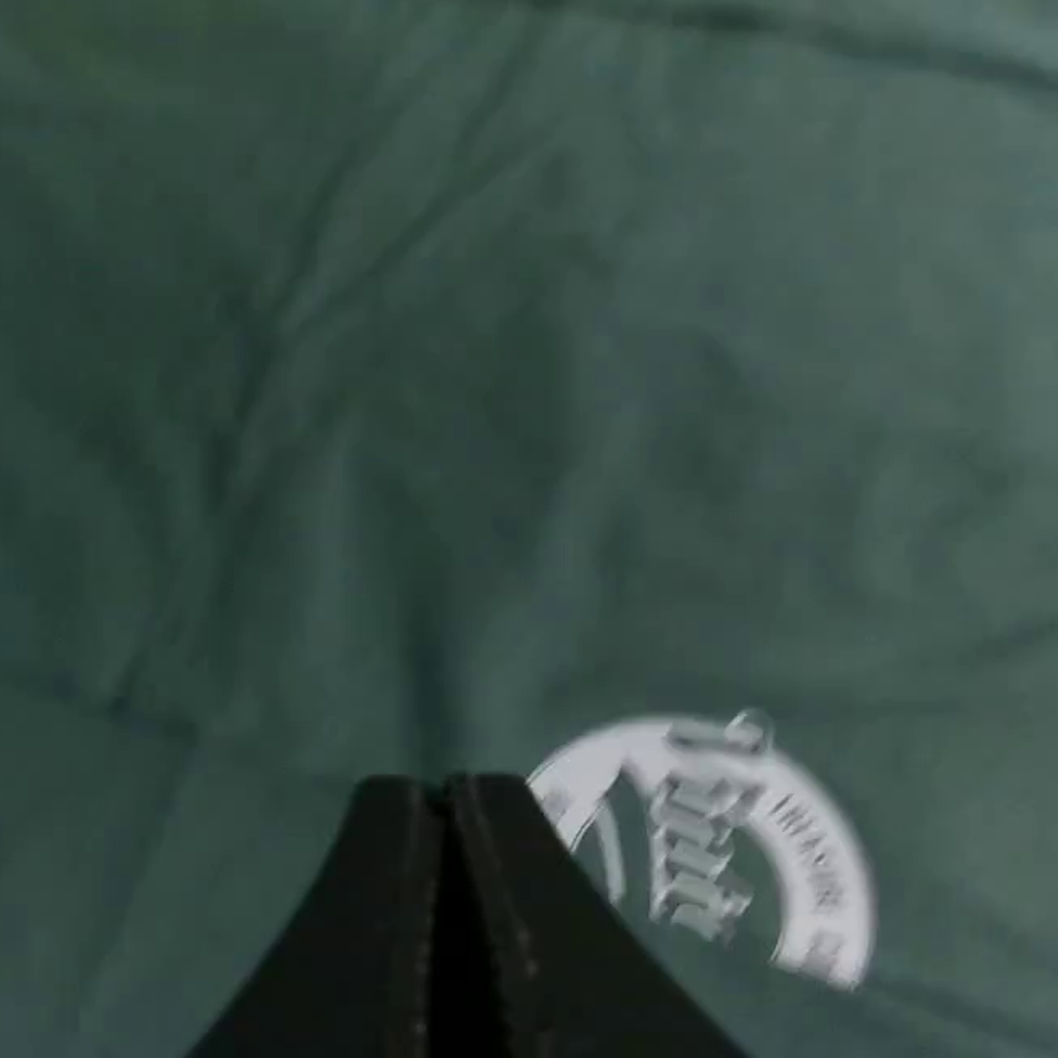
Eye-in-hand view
In this image, is the round white chest logo at (681,781) narrower than 9 cm?
Answer: yes
Quick question, how long is the round white chest logo at (681,781)? Reply in plain English.
Answer: In the real world, the longest dimension of the round white chest logo at (681,781) is about 7.2 cm.
